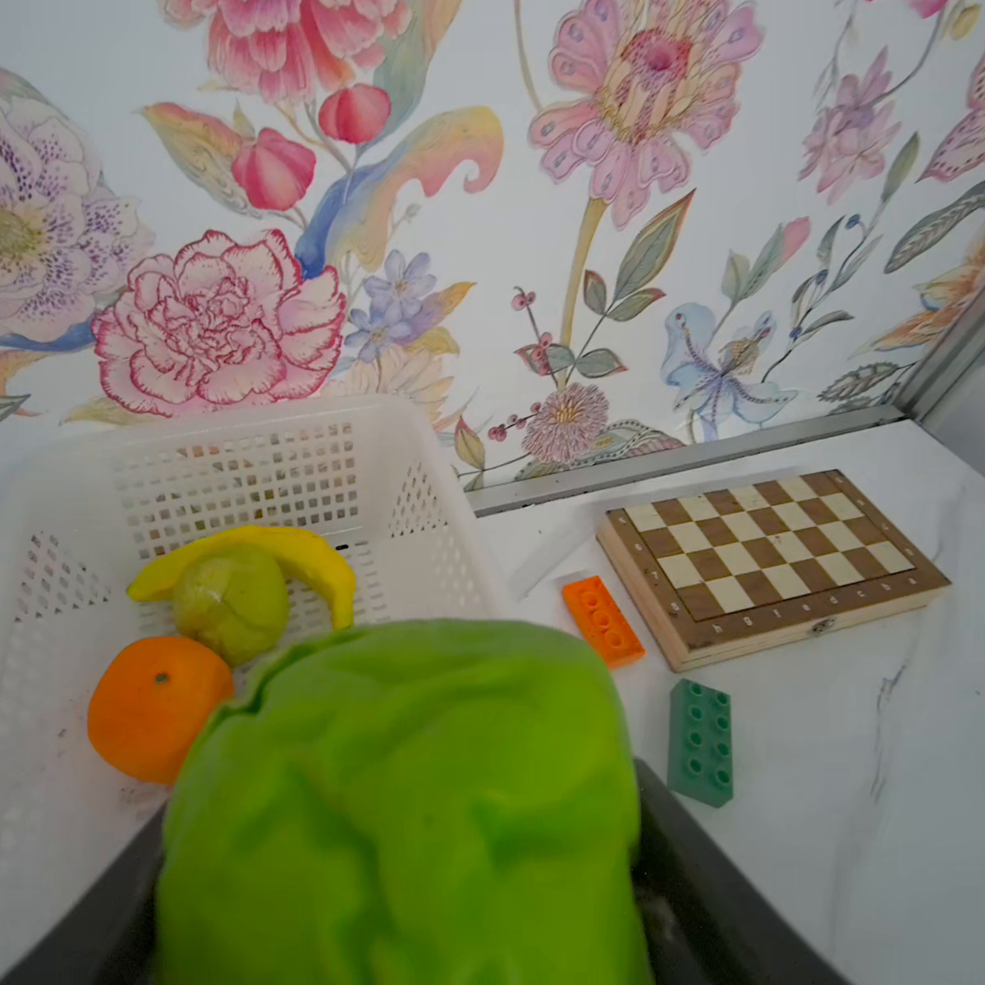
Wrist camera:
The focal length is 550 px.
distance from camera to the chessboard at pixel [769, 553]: 17.1 in
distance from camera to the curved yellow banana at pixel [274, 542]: 15.4 in
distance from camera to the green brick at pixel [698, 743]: 13.5 in
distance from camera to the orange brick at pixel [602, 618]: 16.1 in
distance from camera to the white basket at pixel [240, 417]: 15.3 in
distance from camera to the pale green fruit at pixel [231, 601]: 12.9 in
